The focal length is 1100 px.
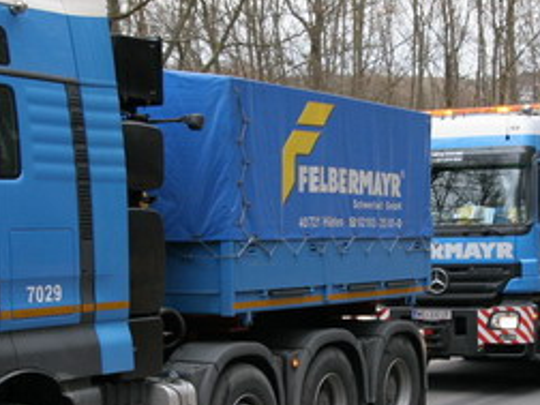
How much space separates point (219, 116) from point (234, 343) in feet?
5.44

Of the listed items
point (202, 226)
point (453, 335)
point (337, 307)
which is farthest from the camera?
point (453, 335)

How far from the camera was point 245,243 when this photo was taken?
8.09 m

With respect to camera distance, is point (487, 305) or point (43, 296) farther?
point (487, 305)

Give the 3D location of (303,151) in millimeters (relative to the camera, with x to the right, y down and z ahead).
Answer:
(272, -412, 8846)

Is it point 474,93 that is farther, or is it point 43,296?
point 474,93

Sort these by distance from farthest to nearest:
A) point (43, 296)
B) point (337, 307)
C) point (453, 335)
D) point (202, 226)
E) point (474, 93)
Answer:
point (474, 93)
point (453, 335)
point (337, 307)
point (202, 226)
point (43, 296)

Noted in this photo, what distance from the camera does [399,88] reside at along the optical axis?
36113mm

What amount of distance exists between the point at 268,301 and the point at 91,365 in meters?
2.05

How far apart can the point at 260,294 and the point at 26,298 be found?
2.36 metres

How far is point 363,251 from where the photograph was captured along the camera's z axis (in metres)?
9.72

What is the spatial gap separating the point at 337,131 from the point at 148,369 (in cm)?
299

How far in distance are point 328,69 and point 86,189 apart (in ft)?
83.9

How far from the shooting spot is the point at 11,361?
6.17m

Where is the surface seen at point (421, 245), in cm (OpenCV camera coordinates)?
(150, 42, 1079)

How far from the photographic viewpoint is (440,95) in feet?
123

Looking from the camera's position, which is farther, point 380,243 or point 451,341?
point 451,341

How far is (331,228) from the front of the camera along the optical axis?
922 centimetres

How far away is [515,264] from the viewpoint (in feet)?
42.3

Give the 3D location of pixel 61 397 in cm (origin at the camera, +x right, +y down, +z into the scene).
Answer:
(-122, 114, 655)

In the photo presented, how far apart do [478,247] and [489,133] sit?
1.41m

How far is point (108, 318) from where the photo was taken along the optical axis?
693cm

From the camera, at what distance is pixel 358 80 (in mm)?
32442
